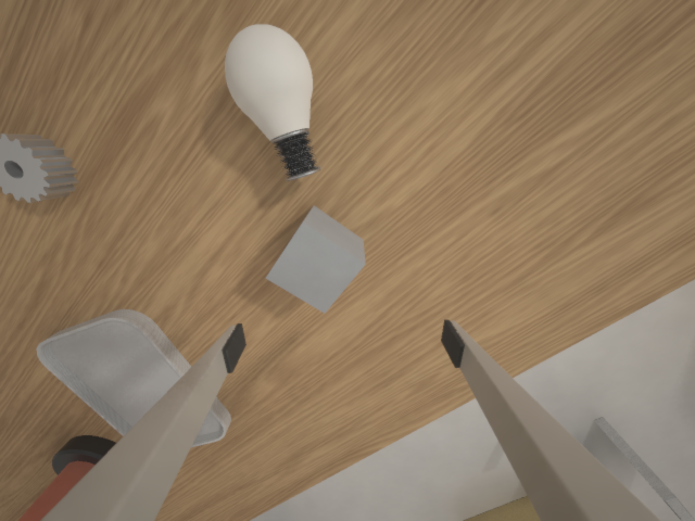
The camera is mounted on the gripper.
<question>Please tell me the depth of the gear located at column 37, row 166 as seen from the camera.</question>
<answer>18.0cm</answer>
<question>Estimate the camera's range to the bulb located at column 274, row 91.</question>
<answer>13.7cm</answer>
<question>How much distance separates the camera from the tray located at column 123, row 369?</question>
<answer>28.2cm</answer>
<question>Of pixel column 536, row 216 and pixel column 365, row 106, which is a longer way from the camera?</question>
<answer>Pixel column 536, row 216</answer>
